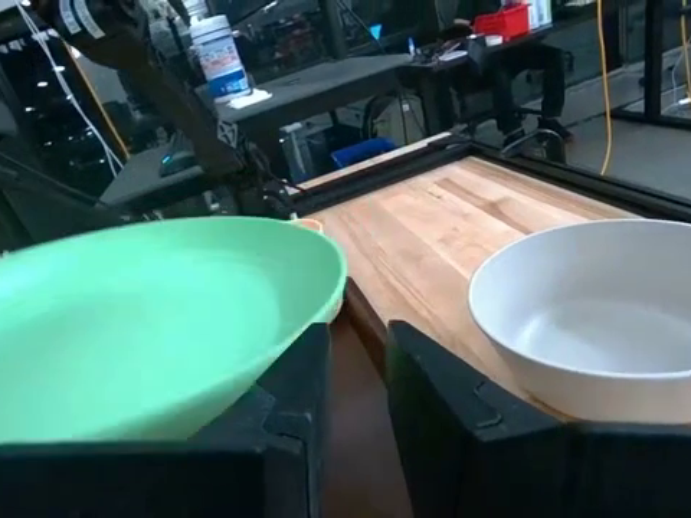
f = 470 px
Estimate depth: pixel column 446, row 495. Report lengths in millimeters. 69 millimeters
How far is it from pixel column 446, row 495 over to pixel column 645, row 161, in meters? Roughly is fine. 3.26 meters
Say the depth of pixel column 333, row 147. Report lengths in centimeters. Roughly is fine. 365 centimeters
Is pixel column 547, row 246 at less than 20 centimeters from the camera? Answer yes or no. no
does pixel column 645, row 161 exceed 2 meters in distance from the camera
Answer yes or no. yes
